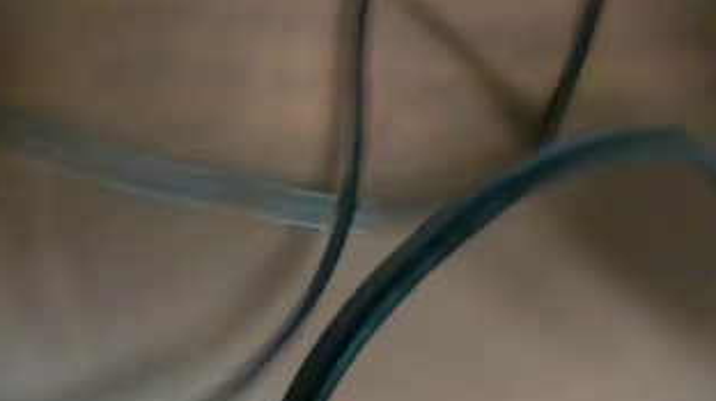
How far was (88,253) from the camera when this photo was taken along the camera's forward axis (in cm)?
19.6

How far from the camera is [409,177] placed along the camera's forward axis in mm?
251

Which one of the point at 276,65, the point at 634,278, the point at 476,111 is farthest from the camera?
the point at 634,278

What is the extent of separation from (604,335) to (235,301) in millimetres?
144

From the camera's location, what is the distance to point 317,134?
0.777 feet

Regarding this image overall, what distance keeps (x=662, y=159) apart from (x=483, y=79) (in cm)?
8.7

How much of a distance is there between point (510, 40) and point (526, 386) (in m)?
0.122

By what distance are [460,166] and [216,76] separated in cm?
8.9

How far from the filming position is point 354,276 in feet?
0.775

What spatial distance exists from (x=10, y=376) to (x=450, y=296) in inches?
5.56

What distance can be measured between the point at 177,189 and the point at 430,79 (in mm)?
97

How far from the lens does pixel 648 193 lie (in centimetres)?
30.4

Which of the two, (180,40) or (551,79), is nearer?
(180,40)

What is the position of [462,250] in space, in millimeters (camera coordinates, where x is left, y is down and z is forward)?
(-34, 17, 257)

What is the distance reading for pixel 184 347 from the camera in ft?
0.675

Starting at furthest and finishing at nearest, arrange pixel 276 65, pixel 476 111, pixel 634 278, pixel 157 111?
pixel 634 278
pixel 476 111
pixel 276 65
pixel 157 111

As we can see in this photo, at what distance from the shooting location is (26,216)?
18.9 centimetres

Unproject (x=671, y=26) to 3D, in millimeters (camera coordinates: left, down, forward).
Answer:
(-121, -67, 321)

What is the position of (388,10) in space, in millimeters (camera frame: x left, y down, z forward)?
(-9, -62, 256)

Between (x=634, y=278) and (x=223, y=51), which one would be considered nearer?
(x=223, y=51)

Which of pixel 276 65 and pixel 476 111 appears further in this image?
pixel 476 111

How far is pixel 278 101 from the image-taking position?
231mm

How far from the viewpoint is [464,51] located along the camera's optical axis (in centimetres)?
26.9
